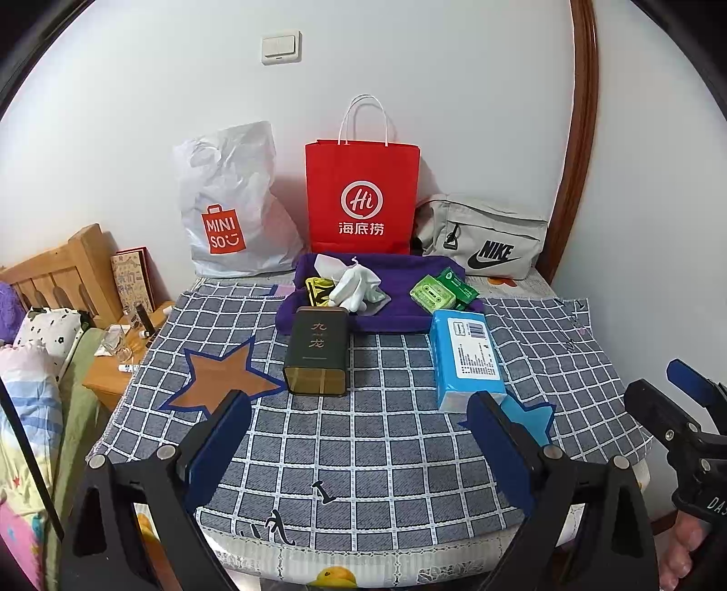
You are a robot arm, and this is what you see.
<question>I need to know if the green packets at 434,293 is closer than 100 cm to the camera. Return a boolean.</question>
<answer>True</answer>
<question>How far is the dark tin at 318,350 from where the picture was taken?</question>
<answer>About 35.3 cm.</answer>
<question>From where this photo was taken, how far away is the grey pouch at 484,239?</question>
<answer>About 57.7 cm.</answer>
